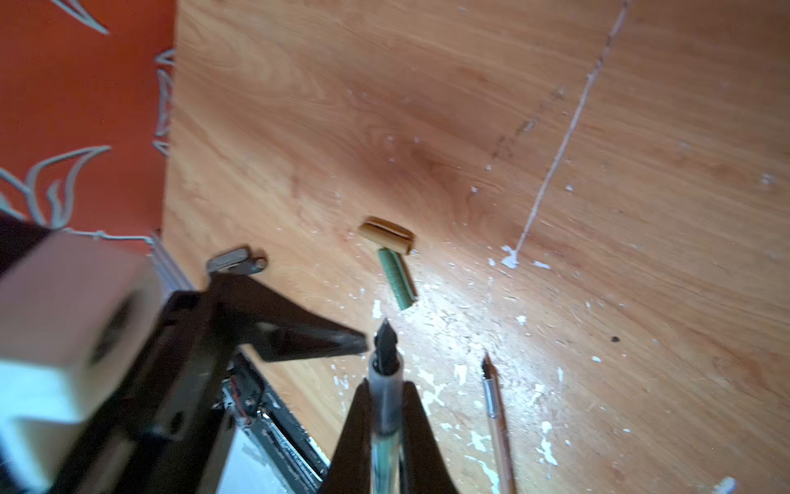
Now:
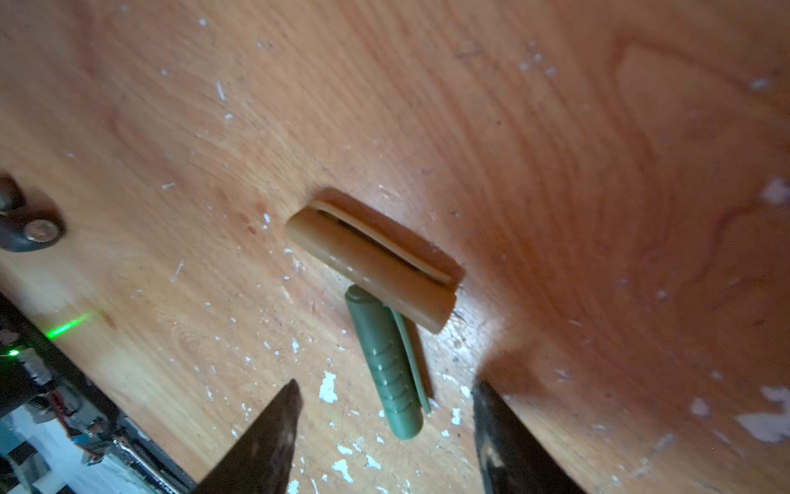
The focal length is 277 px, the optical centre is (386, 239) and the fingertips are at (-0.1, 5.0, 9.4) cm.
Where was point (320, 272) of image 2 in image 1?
[370, 248]
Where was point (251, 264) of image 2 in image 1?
[344, 254]
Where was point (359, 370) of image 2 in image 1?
[388, 292]
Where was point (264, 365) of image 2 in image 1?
[349, 307]
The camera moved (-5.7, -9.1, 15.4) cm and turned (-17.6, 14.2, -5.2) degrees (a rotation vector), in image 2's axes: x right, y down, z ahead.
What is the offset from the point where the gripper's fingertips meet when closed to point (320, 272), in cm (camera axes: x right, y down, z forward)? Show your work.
In image 1: (370, 248)
Lens distortion: small
Corrected for the turn = (370, 248) rotated by (17.6, -14.2, 5.2) degrees = (299, 154)
Parallax in y = 154 - 272 = -118 px
Pixels from centre = 154 - 239 = -85 px
Depth = (focal length * move down - pixels from centre * move ahead) / parallax = (277 * (-9.1) - (-85) * 15.4) / (-118) = (-2520.7 - (-1309)) / (-118) = -1211.7 / (-118) = 10.3 cm
Right of the camera = (x - centre x) * depth / focal length = (320 - 386) * 10.3 / 277 = -2.5 cm
Down from the camera = (y - centre y) * depth / focal length = (272 - 239) * 10.3 / 277 = 1.2 cm
From the fingertips = (right, down, depth) - fingertips = (-2.5, 1.2, 10.3) - (-0.1, 5.0, 9.4) = (-2.4, -3.8, 0.9) cm
If I closed now, would that point be between the fingertips? no
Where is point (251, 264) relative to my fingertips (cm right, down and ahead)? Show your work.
In image 1: (344, 254)
Lens distortion: small
Corrected for the turn = (344, 254) rotated by (17.6, -14.2, 5.2) degrees = (269, 157)
Parallax in y = 157 - 264 = -107 px
Pixels from centre = 157 - 239 = -82 px
Depth = (focal length * move down - pixels from centre * move ahead) / parallax = (277 * (-9.1) - (-82) * 15.4) / (-107) = (-2520.7 - (-1262.8)) / (-107) = -1257.9 / (-107) = 11.8 cm
Right of the camera = (x - centre x) * depth / focal length = (251 - 386) * 11.8 / 277 = -5.8 cm
Down from the camera = (y - centre y) * depth / focal length = (264 - 239) * 11.8 / 277 = 1.1 cm
From the fingertips = (right, down, depth) - fingertips = (-5.8, 1.1, 11.8) - (-0.1, 5.0, 9.4) = (-5.7, -3.9, 2.4) cm
If I closed now, would that point be between the fingertips? no
